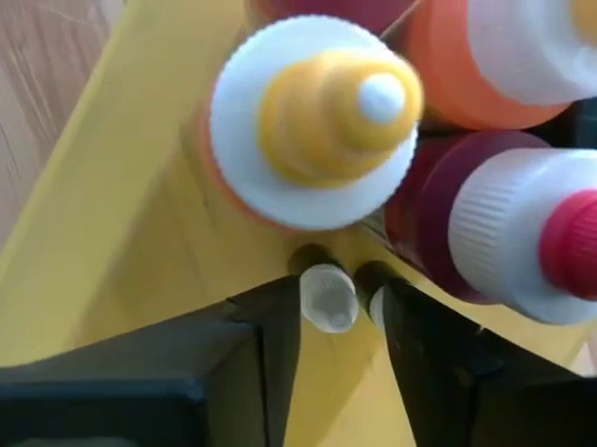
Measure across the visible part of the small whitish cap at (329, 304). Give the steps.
Physical size ≈ 2.0 cm
Edges: (329, 265), (329, 332)
Apparent size = 332 − 265 = 67 px
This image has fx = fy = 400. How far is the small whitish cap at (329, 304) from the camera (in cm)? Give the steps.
Depth = focal length × physical size ÷ apparent size = 400 × 2.0 ÷ 67 = 11.9 cm
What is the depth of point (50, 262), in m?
0.144
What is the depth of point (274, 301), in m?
0.087
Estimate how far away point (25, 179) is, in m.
0.138
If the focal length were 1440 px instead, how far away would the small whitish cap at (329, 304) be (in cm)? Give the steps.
Depth = focal length × physical size ÷ apparent size = 1440 × 2.0 ÷ 67 = 43.0 cm
